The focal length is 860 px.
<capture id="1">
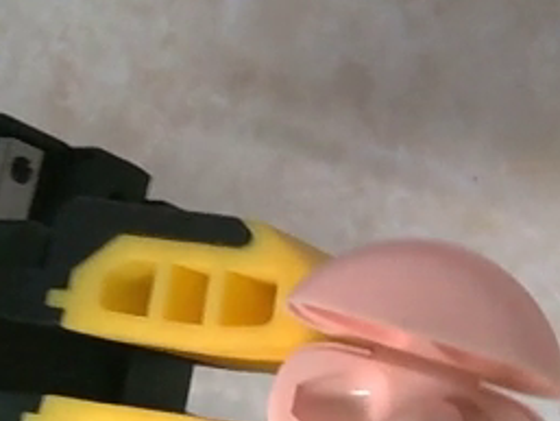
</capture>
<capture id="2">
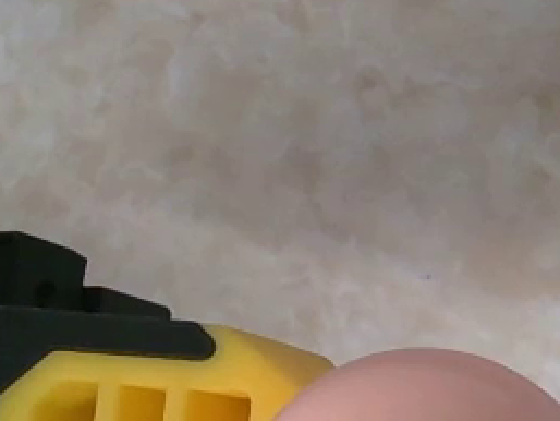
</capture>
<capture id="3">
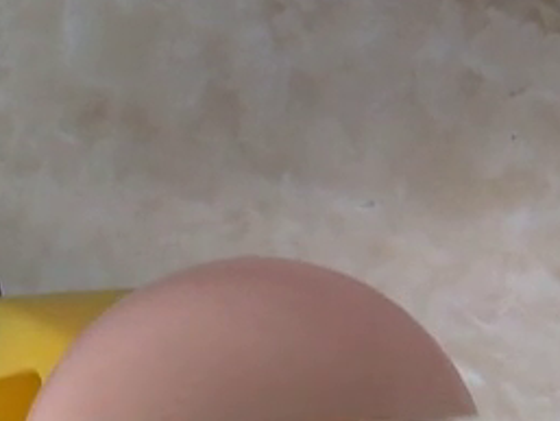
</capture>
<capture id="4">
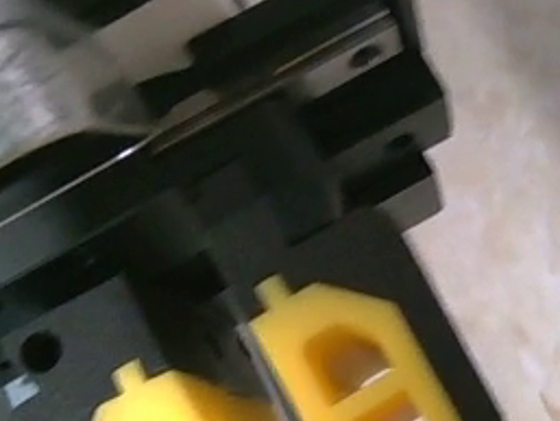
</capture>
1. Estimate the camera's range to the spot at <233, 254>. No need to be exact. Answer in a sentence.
The spot at <233, 254> lies at roughly 120 mm from the camera.
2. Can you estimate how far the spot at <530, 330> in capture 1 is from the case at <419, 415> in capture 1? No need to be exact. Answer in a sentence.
The case at <419, 415> in capture 1 and the spot at <530, 330> in capture 1 are 22 mm apart.
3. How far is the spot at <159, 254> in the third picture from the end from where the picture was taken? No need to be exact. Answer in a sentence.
Measured from the camera, the spot at <159, 254> in the third picture from the end is 489 mm away.
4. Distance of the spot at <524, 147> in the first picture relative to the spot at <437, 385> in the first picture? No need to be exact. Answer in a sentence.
Measured in 3D, the distance from the spot at <437, 385> in the first picture to the spot at <524, 147> in the first picture is 291 mm.
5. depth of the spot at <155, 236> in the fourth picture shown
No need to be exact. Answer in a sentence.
The range from the camera to the spot at <155, 236> in the fourth picture shown is 131 mm.
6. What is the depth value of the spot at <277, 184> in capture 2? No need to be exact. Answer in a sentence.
Along the camera's viewing axis, the spot at <277, 184> in capture 2 is 464 mm out.
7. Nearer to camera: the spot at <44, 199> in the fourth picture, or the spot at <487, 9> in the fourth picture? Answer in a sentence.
Between the spot at <44, 199> in the fourth picture and the spot at <487, 9> in the fourth picture, the lens is nearest to the spot at <44, 199> in the fourth picture.
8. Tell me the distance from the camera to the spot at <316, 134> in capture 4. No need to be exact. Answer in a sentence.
The depth of the spot at <316, 134> in capture 4 is 147 mm.
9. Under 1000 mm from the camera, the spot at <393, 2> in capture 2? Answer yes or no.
yes
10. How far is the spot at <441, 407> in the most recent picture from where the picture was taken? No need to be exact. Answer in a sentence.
The camera sees the spot at <441, 407> in the most recent picture at a depth of 117 mm.
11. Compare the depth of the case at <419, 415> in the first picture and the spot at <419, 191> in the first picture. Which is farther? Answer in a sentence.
Of the case at <419, 415> in the first picture and the spot at <419, 191> in the first picture, the one sitting further away is the spot at <419, 191> in the first picture.
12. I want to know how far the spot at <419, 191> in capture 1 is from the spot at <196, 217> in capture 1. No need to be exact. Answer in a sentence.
Taking depth into account, the spot at <419, 191> in capture 1 and the spot at <196, 217> in capture 1 are 284 mm apart.
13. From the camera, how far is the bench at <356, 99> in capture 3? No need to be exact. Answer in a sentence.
The depth at the bench at <356, 99> in capture 3 is 400 mm.
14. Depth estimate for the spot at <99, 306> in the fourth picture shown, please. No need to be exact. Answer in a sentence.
The depth of the spot at <99, 306> in the fourth picture shown is 125 mm.
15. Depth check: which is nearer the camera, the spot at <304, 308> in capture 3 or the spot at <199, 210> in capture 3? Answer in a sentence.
Weighing the spot at <304, 308> in capture 3 against the spot at <199, 210> in capture 3 for camera distance, the nearer is the spot at <304, 308> in capture 3.
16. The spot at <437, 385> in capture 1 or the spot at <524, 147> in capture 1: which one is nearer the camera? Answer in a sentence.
Comparing the spot at <437, 385> in capture 1 and the spot at <524, 147> in capture 1, the smaller distance from the camera belongs to the spot at <437, 385> in capture 1.
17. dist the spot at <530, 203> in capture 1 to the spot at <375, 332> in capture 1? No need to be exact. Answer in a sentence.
A straight line from the spot at <530, 203> in capture 1 to the spot at <375, 332> in capture 1 would be 282 mm long.
